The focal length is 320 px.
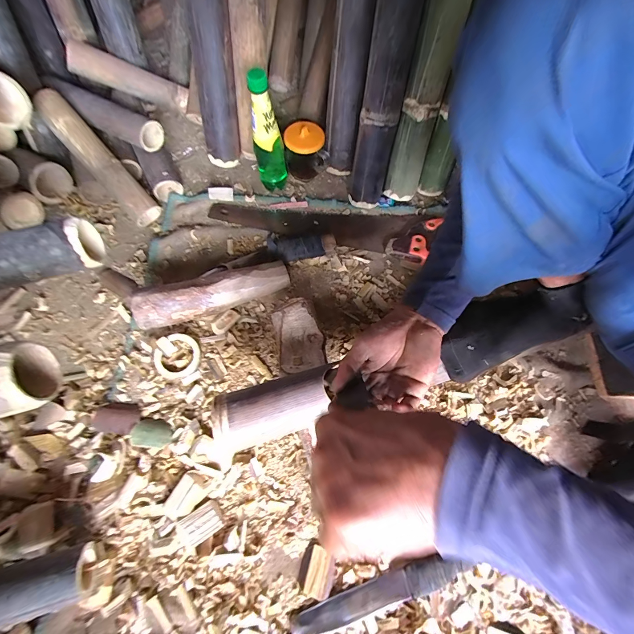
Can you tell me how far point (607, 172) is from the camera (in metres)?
0.182

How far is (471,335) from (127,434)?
51.9 cm

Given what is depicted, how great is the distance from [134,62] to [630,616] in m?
0.968

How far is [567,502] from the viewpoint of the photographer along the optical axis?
0.504 feet

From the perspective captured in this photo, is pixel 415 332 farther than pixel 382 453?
Yes

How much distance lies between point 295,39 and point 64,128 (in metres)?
0.522

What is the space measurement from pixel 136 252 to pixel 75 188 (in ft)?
0.650

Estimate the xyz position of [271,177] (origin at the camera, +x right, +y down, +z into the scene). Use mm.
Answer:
(-92, -282, 641)

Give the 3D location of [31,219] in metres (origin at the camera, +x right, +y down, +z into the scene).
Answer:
(-0.541, -0.184, 0.601)

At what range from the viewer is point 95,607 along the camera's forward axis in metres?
0.393

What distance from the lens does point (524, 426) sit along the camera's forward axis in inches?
19.72

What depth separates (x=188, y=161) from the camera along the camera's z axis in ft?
2.256

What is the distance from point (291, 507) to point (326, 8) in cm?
92.5

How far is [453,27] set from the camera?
1.513 feet

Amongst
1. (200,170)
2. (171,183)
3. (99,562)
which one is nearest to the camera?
(99,562)

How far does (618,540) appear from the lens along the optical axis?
143 millimetres

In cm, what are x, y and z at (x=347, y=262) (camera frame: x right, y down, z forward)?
(5.7, -10.3, 60.6)

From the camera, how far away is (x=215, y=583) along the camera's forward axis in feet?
1.340

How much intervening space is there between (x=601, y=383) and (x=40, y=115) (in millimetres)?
1064

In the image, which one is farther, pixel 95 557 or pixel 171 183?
pixel 171 183

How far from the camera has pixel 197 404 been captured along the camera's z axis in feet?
1.654

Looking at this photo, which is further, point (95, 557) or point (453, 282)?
point (95, 557)

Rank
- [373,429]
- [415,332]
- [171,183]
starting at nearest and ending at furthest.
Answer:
[373,429], [415,332], [171,183]
